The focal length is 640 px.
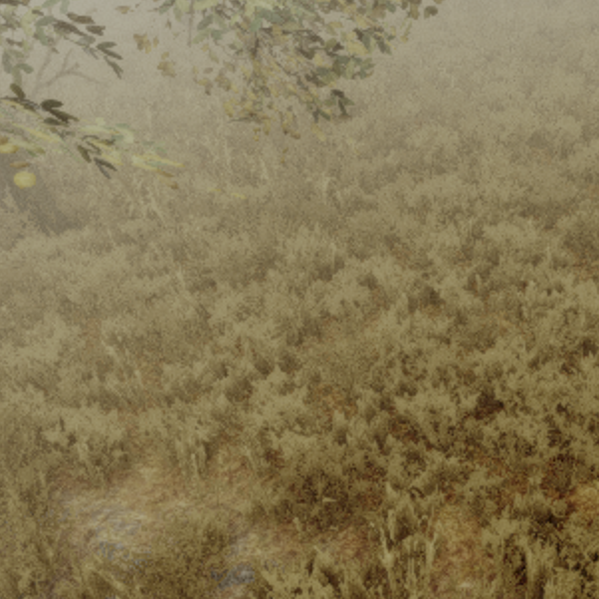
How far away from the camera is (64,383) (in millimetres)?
5900

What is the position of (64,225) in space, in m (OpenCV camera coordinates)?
(-3.01, -0.91, 9.44)

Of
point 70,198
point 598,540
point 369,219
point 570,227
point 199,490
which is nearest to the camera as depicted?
point 598,540

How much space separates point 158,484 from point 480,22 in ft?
39.2

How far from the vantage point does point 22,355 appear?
6.33 metres

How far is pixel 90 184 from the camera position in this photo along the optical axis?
31.2 ft

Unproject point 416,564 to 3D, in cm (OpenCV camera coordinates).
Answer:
(76, 172, 390)

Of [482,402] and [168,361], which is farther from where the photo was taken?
[168,361]

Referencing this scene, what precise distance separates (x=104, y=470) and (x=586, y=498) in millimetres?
3801

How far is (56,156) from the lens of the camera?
1074 centimetres

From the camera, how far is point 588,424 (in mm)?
4153

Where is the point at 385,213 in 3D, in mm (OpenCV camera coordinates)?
(1069, -996, 7726)

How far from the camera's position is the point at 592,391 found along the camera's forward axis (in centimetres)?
429

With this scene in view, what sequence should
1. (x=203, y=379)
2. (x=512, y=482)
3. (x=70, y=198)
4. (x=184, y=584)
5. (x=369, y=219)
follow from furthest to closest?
(x=70, y=198) → (x=369, y=219) → (x=203, y=379) → (x=512, y=482) → (x=184, y=584)

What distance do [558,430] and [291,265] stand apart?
3.55m

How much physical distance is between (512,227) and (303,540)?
12.6ft

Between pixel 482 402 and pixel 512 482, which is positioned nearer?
pixel 512 482

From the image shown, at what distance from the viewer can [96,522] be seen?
5.00m

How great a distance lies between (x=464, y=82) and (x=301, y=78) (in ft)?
16.9

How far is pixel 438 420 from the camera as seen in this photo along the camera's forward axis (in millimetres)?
4637

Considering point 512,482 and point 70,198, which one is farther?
point 70,198

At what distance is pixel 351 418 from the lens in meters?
5.26

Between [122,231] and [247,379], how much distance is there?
135 inches
